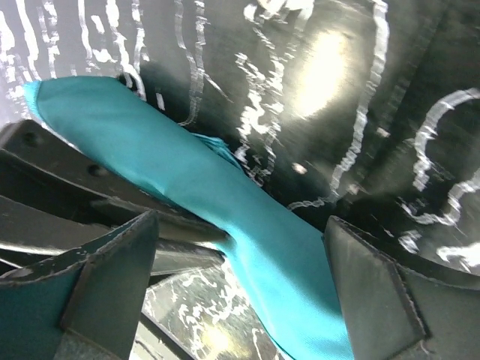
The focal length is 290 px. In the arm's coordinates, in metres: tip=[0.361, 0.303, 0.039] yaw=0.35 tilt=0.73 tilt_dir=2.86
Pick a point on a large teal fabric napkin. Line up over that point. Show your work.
Large teal fabric napkin: at (274, 250)
Going straight down, the gripper lands at: (268, 199)
Error right in the picture ≈ 0.025 m
Error up in the picture ≈ -0.002 m
Picture right, in the arm's axes = (cos(yaw), sin(yaw)) = (cos(0.35), sin(0.35)) = (0.939, 0.343)
Picture up, in the arm's axes = (-sin(yaw), cos(yaw)) = (-0.343, 0.939)
Move = error right × picture right + error up × picture up = 0.025 × (0.939, 0.343) + (-0.002) × (-0.343, 0.939) = (0.024, 0.007) m
Goal = tip + move = (0.361, 0.303) + (0.024, 0.007) = (0.385, 0.310) m
Length of the move = √(0.024² + 0.007²) = 0.025 m
Lined up to begin with (within 0.02 m)? 0.025 ≥ 0.02, so no
